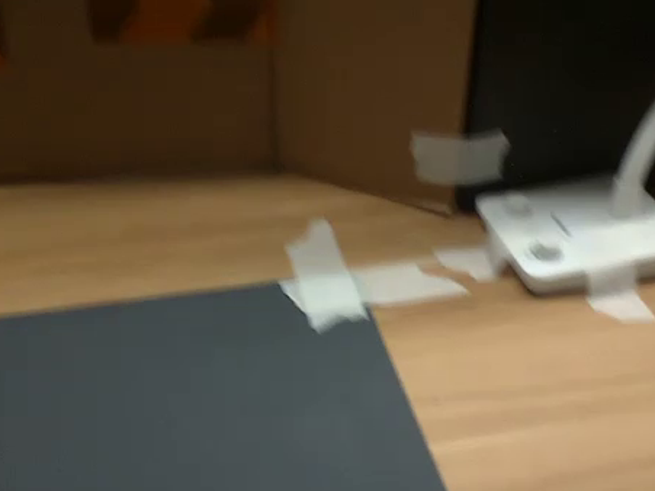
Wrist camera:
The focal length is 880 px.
**Question:** 400 mm: is the point at column 272, row 177 farther than that from the camera?
[1] No [2] Yes
**Answer:** [2] Yes

**Question:** please estimate depth for the point at column 80, row 234
[1] 529 mm [2] 771 mm
**Answer:** [1] 529 mm

**Question:** What's the range from the camera to the point at column 233, row 374?
[1] 3407 mm [2] 434 mm [3] 1714 mm [4] 862 mm
**Answer:** [2] 434 mm

**Question:** Could you check which is nearer to the camera, the point at column 404, row 103 or the point at column 612, row 392?
[1] the point at column 404, row 103 [2] the point at column 612, row 392
**Answer:** [2] the point at column 612, row 392

**Question:** Estimate the distance between the camera and the point at column 231, row 175.
[1] 271 mm [2] 590 mm
**Answer:** [2] 590 mm

**Question:** Measure how far the point at column 251, row 218 and the point at column 231, row 175 are from each other.
[1] 221 mm [2] 55 mm [3] 110 mm [4] 443 mm
**Answer:** [2] 55 mm

